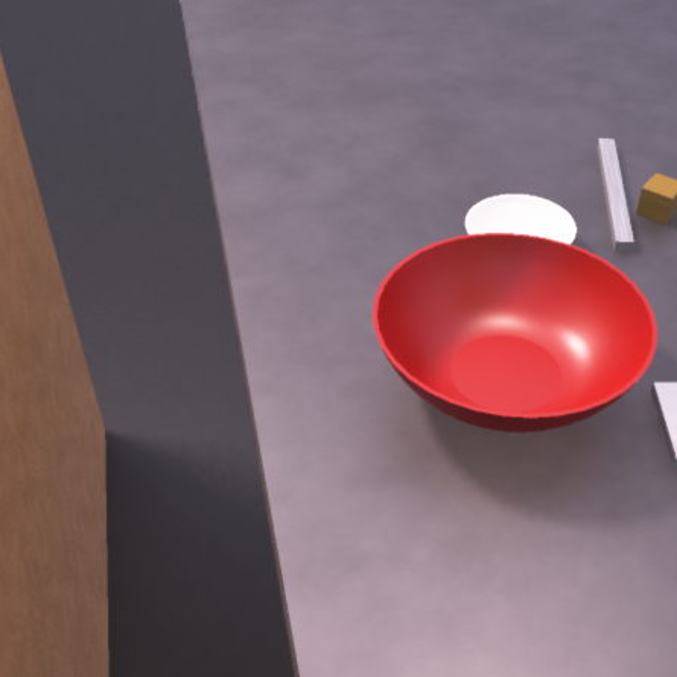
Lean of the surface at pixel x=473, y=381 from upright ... 90°
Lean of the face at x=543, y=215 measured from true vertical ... 46°
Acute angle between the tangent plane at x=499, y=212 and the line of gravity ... 47°
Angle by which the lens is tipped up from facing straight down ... 48°
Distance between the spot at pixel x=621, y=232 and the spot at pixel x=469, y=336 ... 18.3 cm
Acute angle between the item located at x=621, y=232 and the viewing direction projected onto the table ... 8°
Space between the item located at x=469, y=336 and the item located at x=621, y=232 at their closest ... 9.8 cm
